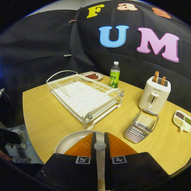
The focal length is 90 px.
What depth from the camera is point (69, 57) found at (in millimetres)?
1067

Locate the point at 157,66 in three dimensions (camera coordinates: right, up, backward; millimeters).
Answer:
(462, 257, -502)

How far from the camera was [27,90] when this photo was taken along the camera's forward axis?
0.884 meters

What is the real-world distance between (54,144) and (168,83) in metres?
0.615

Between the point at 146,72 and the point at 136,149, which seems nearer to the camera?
the point at 136,149

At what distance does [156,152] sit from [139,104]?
0.279 meters

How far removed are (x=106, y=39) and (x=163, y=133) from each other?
0.930m

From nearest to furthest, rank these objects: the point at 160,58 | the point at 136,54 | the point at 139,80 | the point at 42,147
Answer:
the point at 42,147
the point at 160,58
the point at 136,54
the point at 139,80

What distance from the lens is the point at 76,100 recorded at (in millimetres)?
446

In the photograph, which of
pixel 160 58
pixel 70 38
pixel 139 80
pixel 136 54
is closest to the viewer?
pixel 160 58

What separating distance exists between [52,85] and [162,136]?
73.1 cm

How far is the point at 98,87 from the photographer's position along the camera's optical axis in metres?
0.577

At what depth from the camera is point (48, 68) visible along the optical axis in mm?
949

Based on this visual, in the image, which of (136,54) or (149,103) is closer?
(149,103)

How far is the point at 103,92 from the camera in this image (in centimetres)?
50.8

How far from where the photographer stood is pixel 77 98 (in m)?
0.463

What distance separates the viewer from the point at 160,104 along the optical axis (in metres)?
0.303

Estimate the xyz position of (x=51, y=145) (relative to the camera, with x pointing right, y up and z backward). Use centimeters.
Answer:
(-15.8, -19.4, -22.1)

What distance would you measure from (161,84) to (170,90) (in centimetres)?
6.4

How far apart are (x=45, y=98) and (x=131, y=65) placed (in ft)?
2.327

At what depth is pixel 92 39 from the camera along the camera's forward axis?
78.1 centimetres

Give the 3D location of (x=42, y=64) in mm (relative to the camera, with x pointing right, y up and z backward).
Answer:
(-665, 454, -872)

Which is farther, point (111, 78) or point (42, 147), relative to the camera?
point (111, 78)
